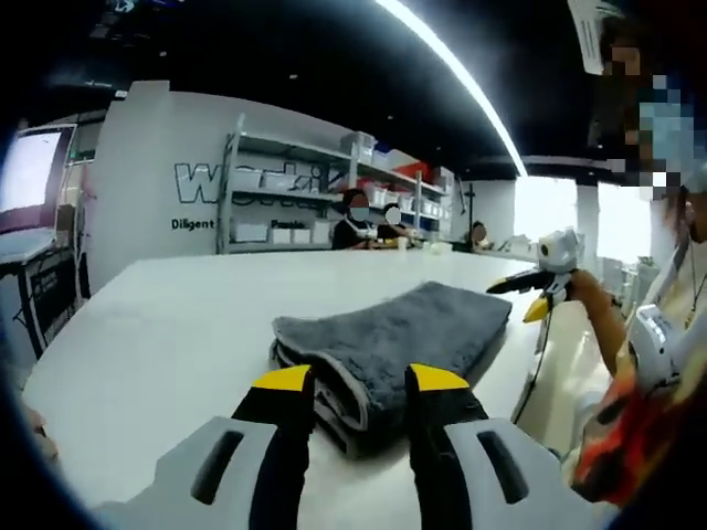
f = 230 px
Query: Taking 6 m as the threshold, is the spot at (280, 171) beyond it from the camera? Answer in JSON.
Result: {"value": false}
Query: Taking 0.52 m as the threshold, is the table at (166, 320) beyond it from the camera? Answer in JSON.
Result: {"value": false}
Query: Taking 5 m as the threshold, is the spot at (315, 166) beyond it from the camera? Answer in JSON.
Result: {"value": false}
Query: Taking 0.1 m as the threshold, is the spot at (379, 315) beyond it from the camera? Answer in JSON.
Result: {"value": true}
Query: Taking 2 m as the threshold, is the spot at (350, 183) beyond it from the camera? Answer in JSON.
Result: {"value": true}
Query: Taking 0.19 m as the threshold, is the spot at (488, 305) beyond it from the camera? Answer in JSON.
Result: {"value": true}
